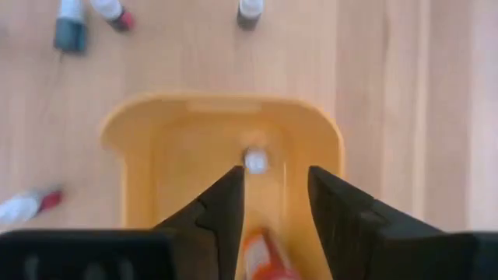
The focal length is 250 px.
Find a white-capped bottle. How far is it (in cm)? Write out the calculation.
Pixel: (254, 161)
Edges: (244, 161), (267, 161)
Span in the image = 267 - 244 = 23 px
Actual span ≈ 1.9 cm
Depth = focal length · actual span / span in the image = 250 · 1.9 / 23 = 20.7 cm
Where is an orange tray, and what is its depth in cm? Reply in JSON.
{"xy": [138, 132], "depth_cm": 17.2}
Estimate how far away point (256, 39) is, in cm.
23.3
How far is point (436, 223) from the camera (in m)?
0.254
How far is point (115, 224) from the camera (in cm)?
22.1
